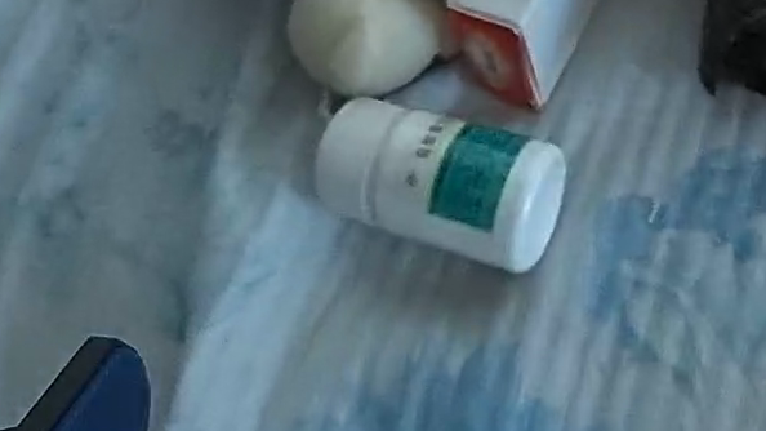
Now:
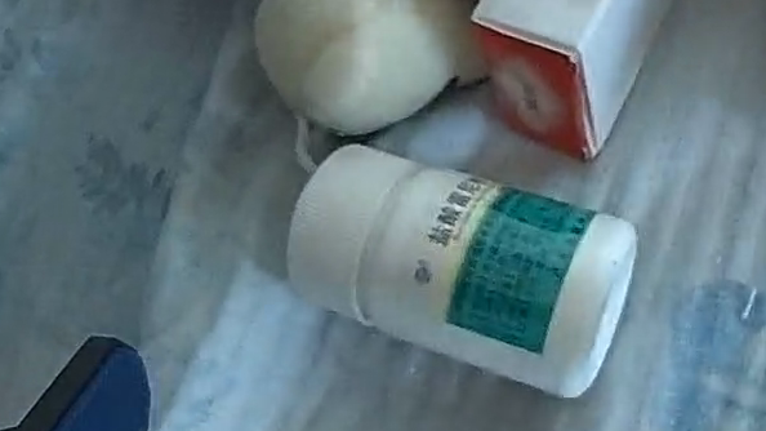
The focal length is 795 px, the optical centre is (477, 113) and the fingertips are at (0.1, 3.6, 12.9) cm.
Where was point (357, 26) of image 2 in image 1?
[365, 20]
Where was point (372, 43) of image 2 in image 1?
[376, 32]
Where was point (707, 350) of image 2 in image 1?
[621, 244]
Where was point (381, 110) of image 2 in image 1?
[386, 80]
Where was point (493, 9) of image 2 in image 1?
out of view
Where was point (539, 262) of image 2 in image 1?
[489, 169]
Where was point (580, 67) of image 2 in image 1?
[522, 38]
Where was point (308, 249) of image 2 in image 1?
[330, 166]
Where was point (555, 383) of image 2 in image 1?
[504, 259]
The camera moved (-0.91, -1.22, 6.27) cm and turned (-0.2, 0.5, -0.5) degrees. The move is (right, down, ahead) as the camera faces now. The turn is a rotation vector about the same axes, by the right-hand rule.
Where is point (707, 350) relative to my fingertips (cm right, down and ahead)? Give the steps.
Match in image 1: (621, 244)
Lens distortion: too large to triangulate
Estimated depth ≈ 14.8 cm
Right of the camera ≈ 4.6 cm
Down from the camera ≈ 4.7 cm
From the fingertips = (right, down, depth) − fingertips = (4.6, 4.7, 14.8) − (0.1, 3.6, 12.9) = (4.5, 1.1, 1.9) cm
Would the fingertips close on that exact spot? no
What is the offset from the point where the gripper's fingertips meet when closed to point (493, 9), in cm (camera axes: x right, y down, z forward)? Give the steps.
Match in image 1: out of view, so can't triangulate
Estimated depth ≈ 15.0 cm
Right of the camera = (x − centre x) × depth ÷ focal length = (493 − 477) × 15.0 ÷ 795 = 0.3 cm
Down from the camera = (y − centre y) × depth ÷ focal length = (9 − 113) × 15.0 ÷ 795 = -2.0 cm
From the fingertips = (right, down, depth) − fingertips = (0.3, -2.0, 15.0) − (0.1, 3.6, 12.9) = (0.2, -5.6, 2.1) cm
Would the fingertips close on that exact spot? no
